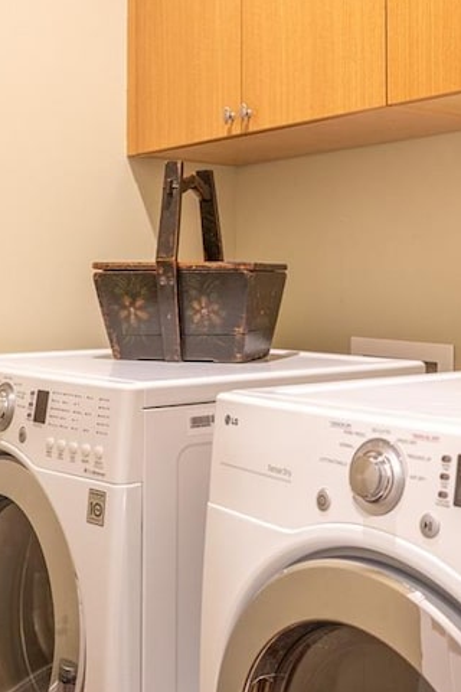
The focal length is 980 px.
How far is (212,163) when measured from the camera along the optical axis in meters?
2.59

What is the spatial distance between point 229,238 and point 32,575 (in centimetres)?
118

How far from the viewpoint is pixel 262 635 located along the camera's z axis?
1174 millimetres

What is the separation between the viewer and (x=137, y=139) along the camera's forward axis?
2449mm

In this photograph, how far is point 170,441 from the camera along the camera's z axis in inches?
59.5

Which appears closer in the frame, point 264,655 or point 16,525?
point 264,655

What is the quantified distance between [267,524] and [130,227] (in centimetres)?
143

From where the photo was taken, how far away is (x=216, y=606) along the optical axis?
1.27 m

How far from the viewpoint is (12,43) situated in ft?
7.52

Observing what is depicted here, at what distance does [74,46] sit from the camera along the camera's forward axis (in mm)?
2384

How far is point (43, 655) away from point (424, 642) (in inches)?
37.9

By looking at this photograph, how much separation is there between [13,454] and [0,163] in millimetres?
846

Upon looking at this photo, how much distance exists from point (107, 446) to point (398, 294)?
36.5 inches

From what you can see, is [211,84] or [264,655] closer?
[264,655]

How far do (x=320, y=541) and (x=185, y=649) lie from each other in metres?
0.50

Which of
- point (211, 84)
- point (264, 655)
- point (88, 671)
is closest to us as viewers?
point (264, 655)

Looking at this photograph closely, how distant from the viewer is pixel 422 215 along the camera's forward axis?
6.94 ft

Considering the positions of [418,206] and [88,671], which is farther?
[418,206]

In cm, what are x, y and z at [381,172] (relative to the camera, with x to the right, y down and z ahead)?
(34, -39, 222)

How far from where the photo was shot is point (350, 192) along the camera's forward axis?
7.54 ft

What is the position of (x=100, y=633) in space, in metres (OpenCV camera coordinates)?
(-0.20, 0.44, 1.47)

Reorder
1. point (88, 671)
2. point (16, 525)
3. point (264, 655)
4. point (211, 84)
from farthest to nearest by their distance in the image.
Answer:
point (211, 84)
point (16, 525)
point (88, 671)
point (264, 655)

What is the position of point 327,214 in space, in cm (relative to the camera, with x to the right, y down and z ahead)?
(23, -31, 236)
